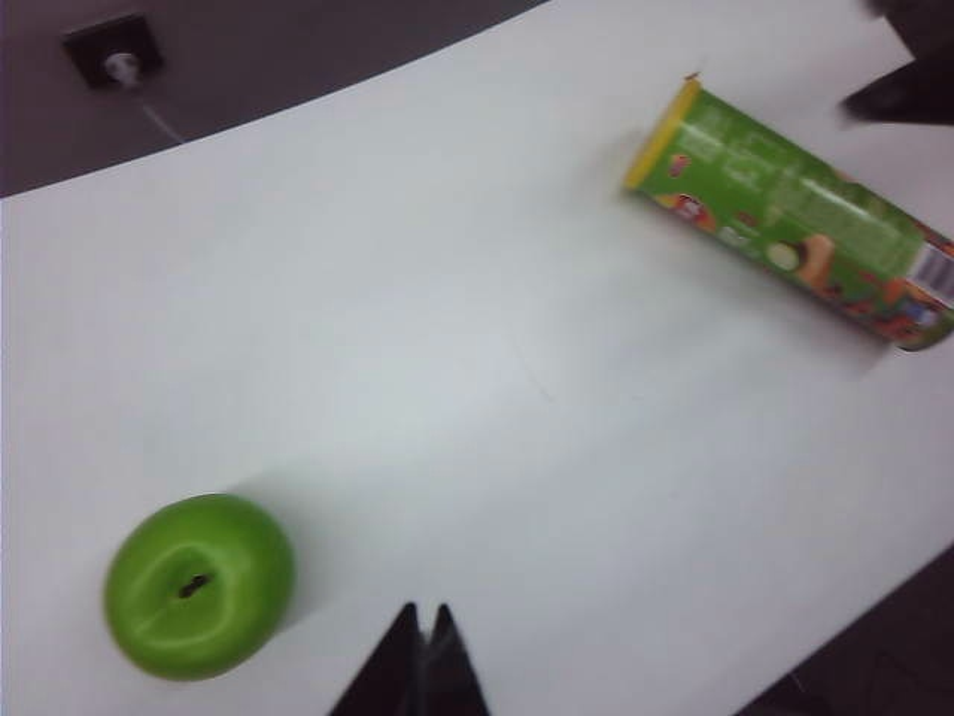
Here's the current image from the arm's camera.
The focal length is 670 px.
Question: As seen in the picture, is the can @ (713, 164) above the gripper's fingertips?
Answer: yes

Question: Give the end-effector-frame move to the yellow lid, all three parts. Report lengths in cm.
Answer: 11.1 centimetres right, 1.7 centimetres up, 33.7 centimetres forward

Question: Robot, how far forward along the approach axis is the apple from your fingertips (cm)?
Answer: 14.0 centimetres

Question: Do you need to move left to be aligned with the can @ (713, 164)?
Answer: no

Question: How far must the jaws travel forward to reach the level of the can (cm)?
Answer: 32.4 centimetres

